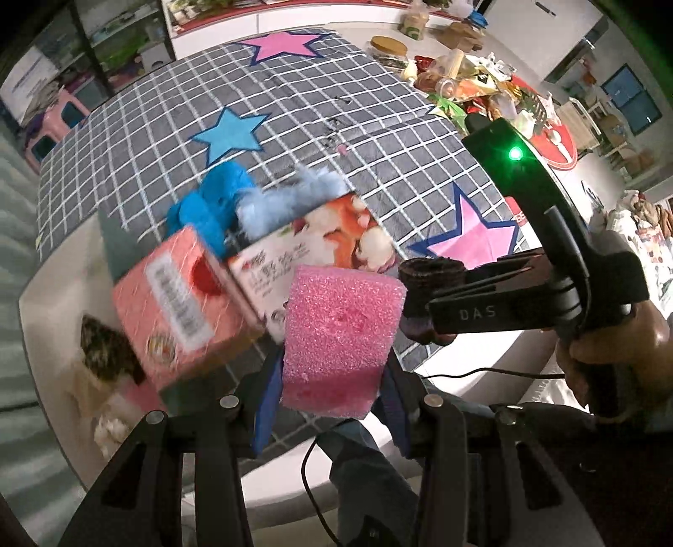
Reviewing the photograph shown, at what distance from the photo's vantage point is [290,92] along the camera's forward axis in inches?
12.03

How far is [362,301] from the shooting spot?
8.3 cm

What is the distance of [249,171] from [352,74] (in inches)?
10.46

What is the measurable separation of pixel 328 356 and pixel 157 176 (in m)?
0.33

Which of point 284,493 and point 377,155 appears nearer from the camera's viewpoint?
point 377,155

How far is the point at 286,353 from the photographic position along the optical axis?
0.09 metres

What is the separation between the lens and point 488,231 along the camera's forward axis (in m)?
0.30

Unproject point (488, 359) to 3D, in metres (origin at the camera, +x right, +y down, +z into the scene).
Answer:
(0.544, 0.249, 0.744)

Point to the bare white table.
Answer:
(55,295)

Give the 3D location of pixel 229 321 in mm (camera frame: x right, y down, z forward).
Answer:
(-54, 18, 129)

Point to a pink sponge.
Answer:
[339, 333]

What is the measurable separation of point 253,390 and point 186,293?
8.0 cm

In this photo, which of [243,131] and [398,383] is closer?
[398,383]

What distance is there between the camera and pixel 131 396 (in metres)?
0.20

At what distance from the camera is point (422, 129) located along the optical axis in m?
0.32

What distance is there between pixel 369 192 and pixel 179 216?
21.1 cm

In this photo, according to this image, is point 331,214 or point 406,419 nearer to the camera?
point 406,419

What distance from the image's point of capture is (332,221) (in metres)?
0.21

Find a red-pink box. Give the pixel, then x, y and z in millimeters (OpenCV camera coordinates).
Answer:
(181, 312), at (-82, 14, 125)

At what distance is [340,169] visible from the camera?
0.29 m
